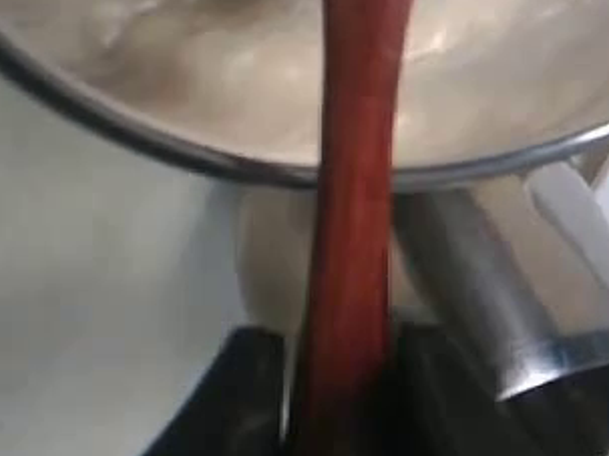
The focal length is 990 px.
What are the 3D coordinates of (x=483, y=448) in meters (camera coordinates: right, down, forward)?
(0.016, 0.019, 0.089)

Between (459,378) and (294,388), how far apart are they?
0.017m

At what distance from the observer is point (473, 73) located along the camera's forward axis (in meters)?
0.130

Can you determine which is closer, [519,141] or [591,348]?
[519,141]

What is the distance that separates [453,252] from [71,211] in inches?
3.30

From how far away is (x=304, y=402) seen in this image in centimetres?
10.4

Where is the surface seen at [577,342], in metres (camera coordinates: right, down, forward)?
(0.043, 0.018, 0.158)

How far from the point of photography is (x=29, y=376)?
25.4 cm

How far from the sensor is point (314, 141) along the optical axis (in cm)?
11.7

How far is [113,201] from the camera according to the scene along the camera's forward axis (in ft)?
0.688

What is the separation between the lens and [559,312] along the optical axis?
16.2cm

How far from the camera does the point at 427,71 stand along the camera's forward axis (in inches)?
5.09

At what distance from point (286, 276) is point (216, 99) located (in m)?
0.075

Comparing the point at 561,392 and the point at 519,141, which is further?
the point at 561,392

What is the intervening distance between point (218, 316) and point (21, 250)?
6.4cm

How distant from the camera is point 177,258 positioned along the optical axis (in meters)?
0.234

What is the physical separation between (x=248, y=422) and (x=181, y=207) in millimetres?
128

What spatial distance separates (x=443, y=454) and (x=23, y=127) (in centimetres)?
12.0

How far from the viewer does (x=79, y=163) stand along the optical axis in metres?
0.196

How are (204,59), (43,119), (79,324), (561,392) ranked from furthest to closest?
1. (79,324)
2. (561,392)
3. (43,119)
4. (204,59)

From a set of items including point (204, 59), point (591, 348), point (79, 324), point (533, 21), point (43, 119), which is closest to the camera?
point (204, 59)

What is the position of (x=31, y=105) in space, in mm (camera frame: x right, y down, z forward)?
(-49, -22, 179)

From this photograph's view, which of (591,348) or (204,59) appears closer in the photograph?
(204,59)
